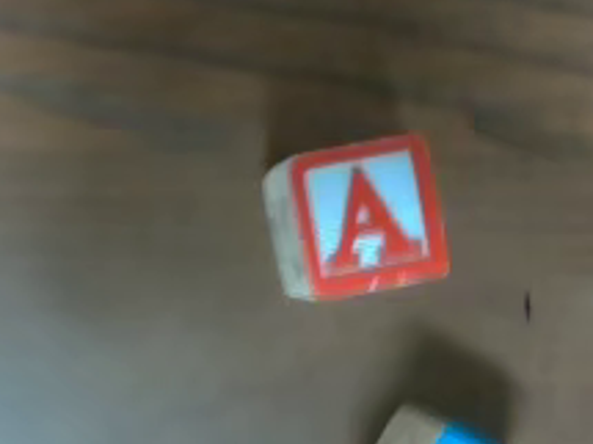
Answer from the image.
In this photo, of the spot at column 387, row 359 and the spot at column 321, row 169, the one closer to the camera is the spot at column 321, row 169.
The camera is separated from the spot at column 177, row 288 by 213 mm.
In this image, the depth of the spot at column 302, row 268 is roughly 193 mm.
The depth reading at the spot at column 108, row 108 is 211 mm.
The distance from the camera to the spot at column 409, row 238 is 192 mm.
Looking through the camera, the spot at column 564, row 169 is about 233 mm away.
